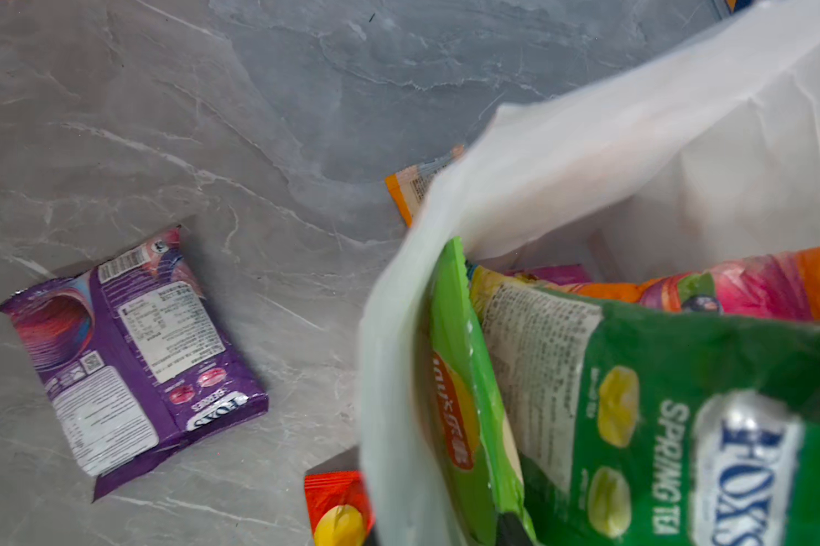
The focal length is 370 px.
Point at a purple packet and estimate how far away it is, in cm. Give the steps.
Position in the image: (148, 379)
Endpoints: (91, 269), (181, 449)
Size in the image = sqrt((181 - 91)**2 + (449 - 269)**2) = 201 px
Actual size ~ 14.1 cm
Depth = focal length * actual size / size in the image = 370 * 14.1 / 201 = 26.0 cm
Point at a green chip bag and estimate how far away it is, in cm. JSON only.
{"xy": [745, 476], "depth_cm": 7.7}
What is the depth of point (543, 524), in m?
0.099
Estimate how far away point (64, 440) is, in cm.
28.6
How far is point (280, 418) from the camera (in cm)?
30.2
